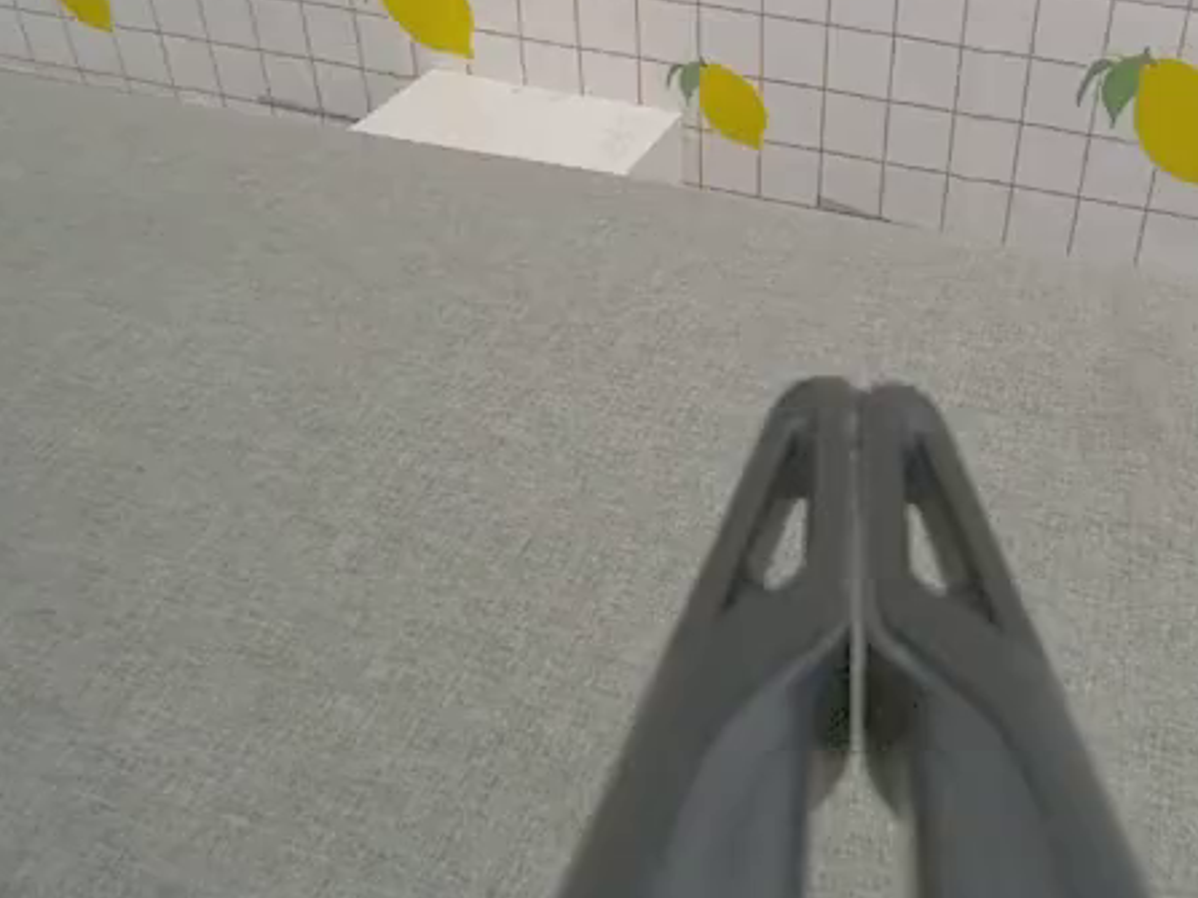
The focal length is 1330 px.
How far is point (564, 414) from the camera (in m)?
0.348
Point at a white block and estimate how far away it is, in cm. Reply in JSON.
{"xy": [491, 103], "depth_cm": 102.6}
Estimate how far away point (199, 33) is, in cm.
111.9
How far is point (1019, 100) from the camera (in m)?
0.931
